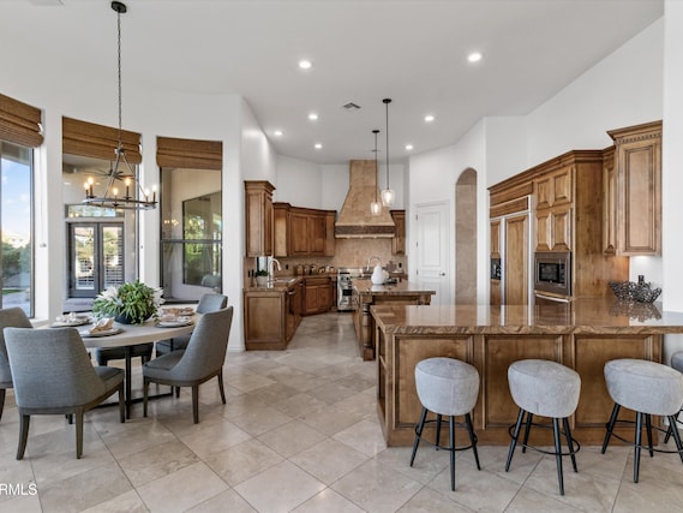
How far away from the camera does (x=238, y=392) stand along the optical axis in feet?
11.2

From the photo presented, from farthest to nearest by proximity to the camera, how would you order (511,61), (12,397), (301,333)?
(301,333) > (511,61) > (12,397)

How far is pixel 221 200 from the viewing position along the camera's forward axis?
16.0 ft

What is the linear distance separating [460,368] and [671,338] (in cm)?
175

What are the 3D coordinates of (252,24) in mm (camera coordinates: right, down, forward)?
(-849, -2205, 3292)

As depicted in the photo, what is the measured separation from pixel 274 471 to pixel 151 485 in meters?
0.71

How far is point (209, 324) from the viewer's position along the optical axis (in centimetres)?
276

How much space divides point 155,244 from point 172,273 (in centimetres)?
48

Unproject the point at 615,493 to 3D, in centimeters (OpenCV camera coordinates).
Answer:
(154, 134, 200)

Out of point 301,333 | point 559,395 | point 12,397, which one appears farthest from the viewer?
point 301,333

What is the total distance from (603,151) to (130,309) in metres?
4.69

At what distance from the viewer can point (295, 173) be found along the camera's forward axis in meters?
7.87

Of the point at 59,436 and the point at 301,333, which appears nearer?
the point at 59,436

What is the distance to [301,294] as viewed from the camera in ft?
24.2

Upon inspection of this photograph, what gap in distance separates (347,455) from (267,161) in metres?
5.40

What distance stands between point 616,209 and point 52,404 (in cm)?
477

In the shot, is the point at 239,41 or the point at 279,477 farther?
the point at 239,41

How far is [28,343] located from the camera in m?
2.15

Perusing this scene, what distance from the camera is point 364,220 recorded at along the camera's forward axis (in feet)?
25.6

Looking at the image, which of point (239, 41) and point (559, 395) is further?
point (239, 41)

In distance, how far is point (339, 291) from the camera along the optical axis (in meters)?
8.11

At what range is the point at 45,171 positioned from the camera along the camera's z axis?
378cm

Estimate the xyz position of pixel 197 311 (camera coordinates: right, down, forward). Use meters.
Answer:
(-1.63, 0.62, 3.90)
